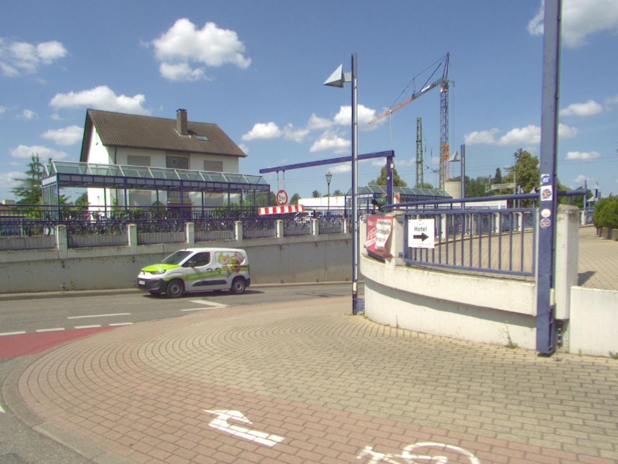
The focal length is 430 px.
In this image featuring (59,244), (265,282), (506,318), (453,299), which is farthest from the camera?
(265,282)

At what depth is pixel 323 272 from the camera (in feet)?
79.3

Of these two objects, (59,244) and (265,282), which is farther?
(265,282)

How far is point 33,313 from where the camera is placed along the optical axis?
33.9 ft

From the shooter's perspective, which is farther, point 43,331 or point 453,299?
point 43,331

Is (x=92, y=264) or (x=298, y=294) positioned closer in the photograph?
(x=92, y=264)

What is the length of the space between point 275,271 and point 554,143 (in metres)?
18.0

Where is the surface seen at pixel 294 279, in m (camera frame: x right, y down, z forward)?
(-0.81, 2.44, 22.66)

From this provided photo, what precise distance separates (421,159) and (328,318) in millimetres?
41186

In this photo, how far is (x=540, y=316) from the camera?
15.5 ft

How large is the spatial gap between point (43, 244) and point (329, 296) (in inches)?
430

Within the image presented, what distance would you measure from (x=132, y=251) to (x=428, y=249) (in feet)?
44.4

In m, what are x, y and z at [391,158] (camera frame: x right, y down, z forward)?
(2.49, -2.14, 13.09)

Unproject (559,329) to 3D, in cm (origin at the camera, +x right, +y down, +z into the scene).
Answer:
(265, 100, 462)

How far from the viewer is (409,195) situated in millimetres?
34291

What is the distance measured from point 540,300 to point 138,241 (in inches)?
600

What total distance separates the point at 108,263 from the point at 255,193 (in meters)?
11.2

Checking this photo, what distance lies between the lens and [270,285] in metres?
20.9

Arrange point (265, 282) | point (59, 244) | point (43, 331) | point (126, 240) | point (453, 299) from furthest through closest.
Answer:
point (265, 282)
point (126, 240)
point (59, 244)
point (43, 331)
point (453, 299)

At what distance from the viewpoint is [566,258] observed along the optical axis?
4569mm

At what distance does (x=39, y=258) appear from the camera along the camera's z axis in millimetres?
14313

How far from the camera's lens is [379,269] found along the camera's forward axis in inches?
292

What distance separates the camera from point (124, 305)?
1259 centimetres
